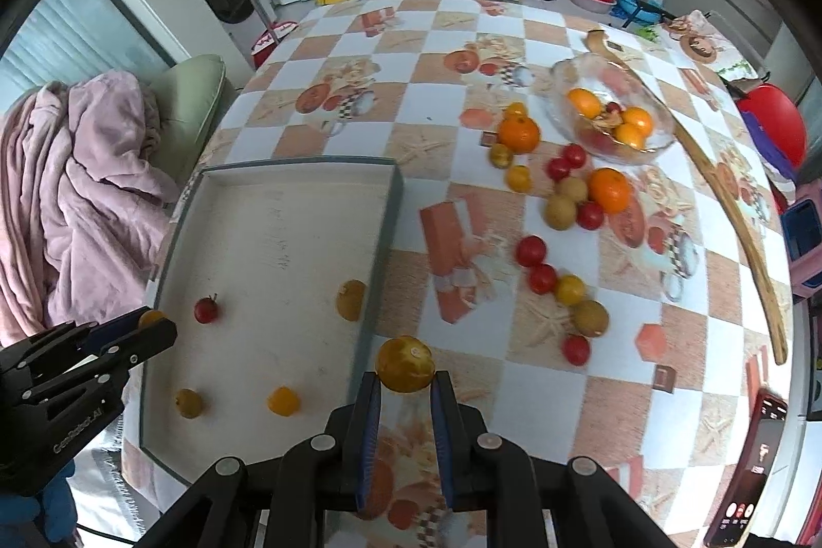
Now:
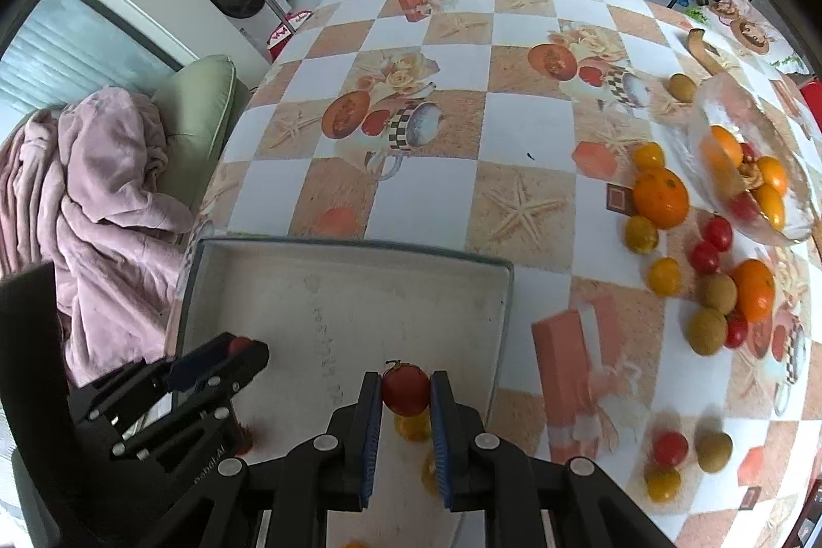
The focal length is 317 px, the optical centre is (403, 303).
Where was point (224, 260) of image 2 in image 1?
[215, 189]
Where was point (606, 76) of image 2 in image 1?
[500, 68]
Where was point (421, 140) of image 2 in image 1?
[360, 112]
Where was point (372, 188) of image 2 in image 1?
[324, 141]
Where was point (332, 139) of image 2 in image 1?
[301, 113]
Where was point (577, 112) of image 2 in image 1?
[469, 92]
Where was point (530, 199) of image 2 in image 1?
[425, 142]
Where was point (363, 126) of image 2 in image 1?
[323, 105]
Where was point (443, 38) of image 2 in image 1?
[388, 48]
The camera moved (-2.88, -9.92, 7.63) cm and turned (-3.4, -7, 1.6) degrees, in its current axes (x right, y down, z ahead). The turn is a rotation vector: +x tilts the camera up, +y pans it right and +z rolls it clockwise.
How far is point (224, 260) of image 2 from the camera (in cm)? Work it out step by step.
In image 1: (215, 189)
Lens distortion: too large to triangulate
Estimated depth ≈ 21.7 cm
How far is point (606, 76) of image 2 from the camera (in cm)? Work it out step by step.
In image 1: (500, 68)
Lens distortion: too large to triangulate
Estimated depth ≈ 16.2 cm
